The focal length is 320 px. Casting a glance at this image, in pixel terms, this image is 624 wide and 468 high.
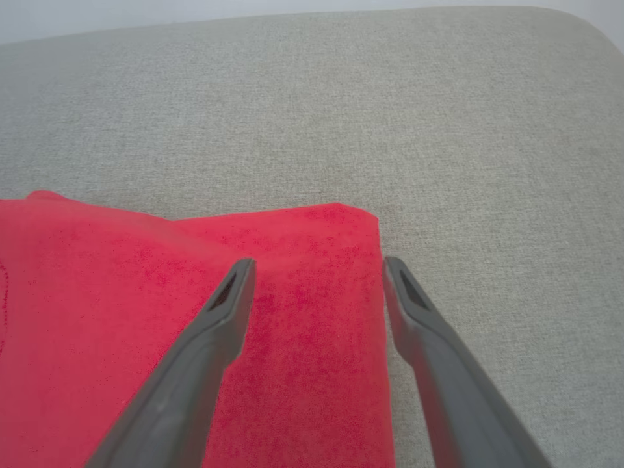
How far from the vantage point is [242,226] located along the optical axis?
0.190 meters

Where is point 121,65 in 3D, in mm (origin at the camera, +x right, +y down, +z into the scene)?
(-171, -151, 288)

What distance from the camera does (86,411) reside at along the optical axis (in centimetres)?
15.4

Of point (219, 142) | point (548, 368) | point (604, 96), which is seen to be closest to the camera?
point (548, 368)

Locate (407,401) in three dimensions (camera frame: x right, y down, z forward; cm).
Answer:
(4.9, 8.5, 16.0)

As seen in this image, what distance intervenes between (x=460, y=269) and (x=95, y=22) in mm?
528

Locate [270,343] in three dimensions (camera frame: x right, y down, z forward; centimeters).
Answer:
(-2.0, 5.4, 15.8)

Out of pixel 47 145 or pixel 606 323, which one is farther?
pixel 47 145

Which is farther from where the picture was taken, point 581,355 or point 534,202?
point 534,202

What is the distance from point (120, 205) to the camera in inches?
8.29

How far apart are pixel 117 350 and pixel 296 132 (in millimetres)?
171

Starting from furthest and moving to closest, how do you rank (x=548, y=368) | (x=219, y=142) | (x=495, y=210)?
(x=219, y=142) > (x=495, y=210) > (x=548, y=368)

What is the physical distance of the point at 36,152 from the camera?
0.238m

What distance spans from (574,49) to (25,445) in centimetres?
50.6

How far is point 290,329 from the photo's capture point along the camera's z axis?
159mm

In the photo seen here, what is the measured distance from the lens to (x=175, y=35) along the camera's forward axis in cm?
31.8

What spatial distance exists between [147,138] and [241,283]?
0.624ft

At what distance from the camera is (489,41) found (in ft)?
0.946

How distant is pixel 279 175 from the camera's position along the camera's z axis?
21.5 cm

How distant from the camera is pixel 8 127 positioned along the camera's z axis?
0.255 metres

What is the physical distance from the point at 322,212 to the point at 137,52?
0.257m

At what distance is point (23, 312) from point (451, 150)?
0.905 ft

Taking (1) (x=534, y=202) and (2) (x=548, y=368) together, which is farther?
(1) (x=534, y=202)
